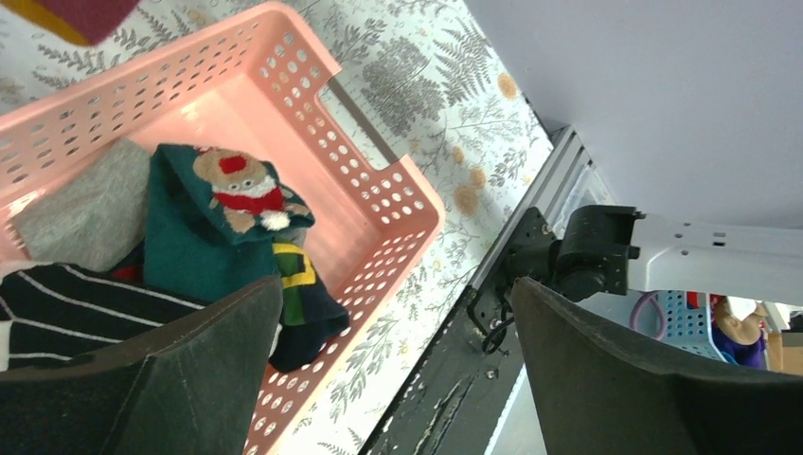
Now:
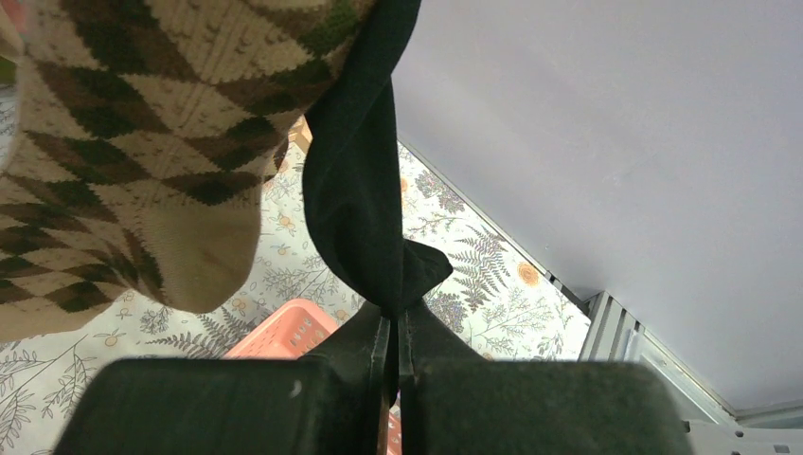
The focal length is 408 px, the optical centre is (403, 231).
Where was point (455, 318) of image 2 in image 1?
[432, 106]
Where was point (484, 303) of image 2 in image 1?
[462, 101]
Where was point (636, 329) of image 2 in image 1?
[589, 165]
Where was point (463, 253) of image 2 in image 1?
[449, 45]
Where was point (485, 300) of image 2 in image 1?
[463, 98]
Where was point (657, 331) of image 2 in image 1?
[605, 173]
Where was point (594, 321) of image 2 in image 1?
[555, 149]
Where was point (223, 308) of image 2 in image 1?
[177, 17]
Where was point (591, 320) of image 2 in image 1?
[553, 147]
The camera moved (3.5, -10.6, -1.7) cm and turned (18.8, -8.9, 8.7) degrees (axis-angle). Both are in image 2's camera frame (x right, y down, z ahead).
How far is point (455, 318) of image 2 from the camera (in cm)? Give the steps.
Match in image 1: (432, 106)
Lens distortion: small
With the camera's turn undone = (432, 106) rotated by (-18.8, 8.9, -8.7) degrees = (485, 235)
Shift in y = 235 − 318 = -83 px
Pixels from centre = 235 − 231 = 4 px
Depth = (focal length × move down − pixels from centre × move ahead) ÷ shift = (408 × (-10.6) − 4 × (-1.7)) ÷ (-83) = (-4324.8 − (-6.8)) ÷ (-83) = -4318 ÷ (-83) = 52.0 cm
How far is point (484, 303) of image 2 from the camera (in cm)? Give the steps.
Match in image 1: (462, 101)
Lens distortion: small
With the camera's turn undone = (462, 101) rotated by (-18.8, 8.9, -8.7) degrees = (514, 225)
Shift in y = 225 − 303 = -78 px
Pixels from centre = 225 − 231 = -6 px
Depth = (focal length × move down − pixels from centre × move ahead) ÷ shift = (408 × (-10.6) − (-6) × (-1.7)) ÷ (-78) = (-4324.8 − 10.2) ÷ (-78) = -4335 ÷ (-78) = 55.6 cm
